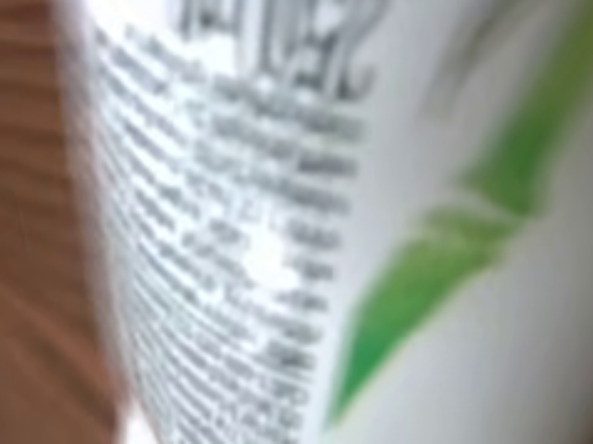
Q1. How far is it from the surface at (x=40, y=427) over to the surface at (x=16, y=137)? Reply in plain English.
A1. 6.4 cm or so.

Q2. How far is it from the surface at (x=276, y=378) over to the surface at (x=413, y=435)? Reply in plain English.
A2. 1.4 cm or so.

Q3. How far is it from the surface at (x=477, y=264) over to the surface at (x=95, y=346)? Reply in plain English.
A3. 9.8 cm or so.

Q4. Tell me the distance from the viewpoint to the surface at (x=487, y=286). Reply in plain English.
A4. I'd estimate 6.9 cm.

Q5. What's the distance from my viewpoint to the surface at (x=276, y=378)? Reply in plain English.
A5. Its depth is about 7.4 cm.

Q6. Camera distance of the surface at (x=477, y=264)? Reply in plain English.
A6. I'd say 6.8 cm.

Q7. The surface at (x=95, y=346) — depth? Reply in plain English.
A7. The camera is 14.9 cm from the surface at (x=95, y=346).

